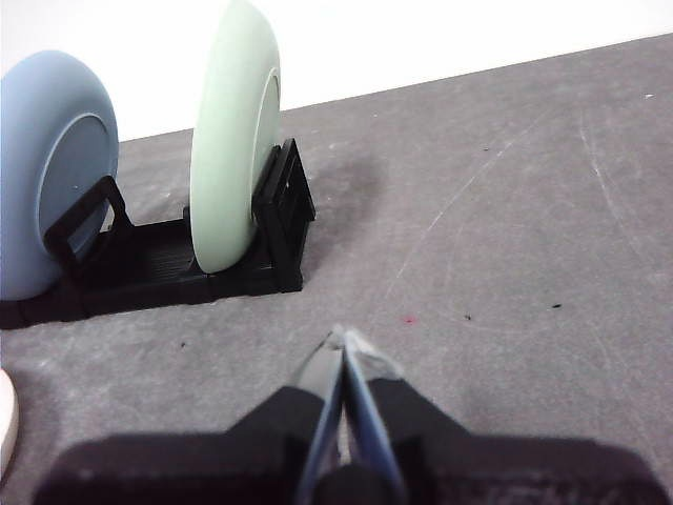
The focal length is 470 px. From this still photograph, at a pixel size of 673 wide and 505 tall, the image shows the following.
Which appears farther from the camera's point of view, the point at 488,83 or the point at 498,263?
the point at 488,83

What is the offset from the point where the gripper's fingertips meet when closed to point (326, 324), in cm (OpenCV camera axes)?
(-1.2, 2.4, 18.7)

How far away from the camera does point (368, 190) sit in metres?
0.47

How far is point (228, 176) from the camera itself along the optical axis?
0.914 feet

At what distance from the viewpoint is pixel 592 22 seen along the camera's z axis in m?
0.67

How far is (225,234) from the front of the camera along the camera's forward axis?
304mm

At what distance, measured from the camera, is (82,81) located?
358 millimetres

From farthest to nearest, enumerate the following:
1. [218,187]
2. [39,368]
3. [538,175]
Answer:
[538,175], [39,368], [218,187]

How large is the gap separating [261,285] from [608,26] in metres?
0.63

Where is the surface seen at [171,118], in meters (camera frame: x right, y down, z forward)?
(-0.287, -0.221, 0.791)

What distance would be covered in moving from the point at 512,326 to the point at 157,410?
220 millimetres

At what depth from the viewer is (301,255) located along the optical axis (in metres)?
0.39

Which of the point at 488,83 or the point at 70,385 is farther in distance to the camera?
the point at 488,83

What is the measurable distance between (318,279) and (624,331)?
0.669 feet

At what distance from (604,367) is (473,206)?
18.6 centimetres

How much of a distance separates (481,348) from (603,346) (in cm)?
6.3

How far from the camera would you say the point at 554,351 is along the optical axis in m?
0.26

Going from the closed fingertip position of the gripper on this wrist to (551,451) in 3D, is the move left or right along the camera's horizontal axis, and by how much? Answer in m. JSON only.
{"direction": "right", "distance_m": 0.024}

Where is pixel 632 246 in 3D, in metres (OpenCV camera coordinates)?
(0.192, -0.003, 0.319)

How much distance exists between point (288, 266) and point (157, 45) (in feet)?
1.82

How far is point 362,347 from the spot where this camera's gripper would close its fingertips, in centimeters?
1.6

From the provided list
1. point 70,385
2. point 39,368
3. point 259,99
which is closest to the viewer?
point 259,99

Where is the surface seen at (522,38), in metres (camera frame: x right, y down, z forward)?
(0.256, -0.307, 0.688)

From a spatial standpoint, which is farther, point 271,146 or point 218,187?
point 271,146

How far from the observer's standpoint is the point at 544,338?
0.891 ft

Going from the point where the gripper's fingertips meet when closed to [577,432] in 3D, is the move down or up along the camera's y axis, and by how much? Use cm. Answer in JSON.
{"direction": "down", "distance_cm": 5.9}

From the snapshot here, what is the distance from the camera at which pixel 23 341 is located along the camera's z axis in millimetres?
379
